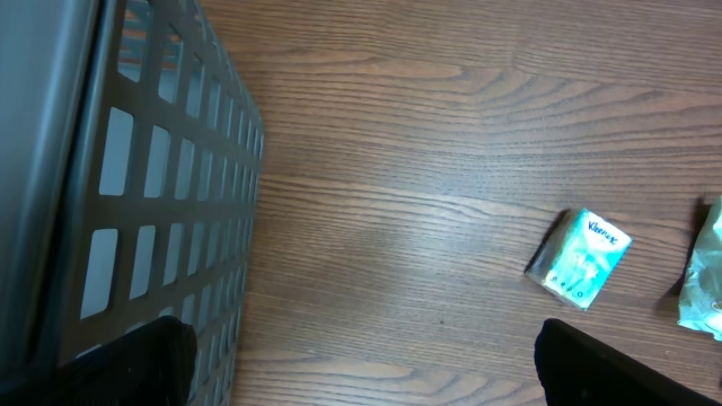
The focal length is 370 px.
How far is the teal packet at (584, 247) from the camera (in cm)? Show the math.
True span ≈ 7.7 cm
Edge pixels: (554, 294), (604, 219)
Span in the image = √((604 − 554)² + (294 − 219)²) = 90 px
Depth = focal length × true span ÷ span in the image = 370 × 7.7 ÷ 90 = 31.7 cm
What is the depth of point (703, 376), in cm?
32.8
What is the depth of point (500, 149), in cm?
33.9
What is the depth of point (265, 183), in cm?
34.4
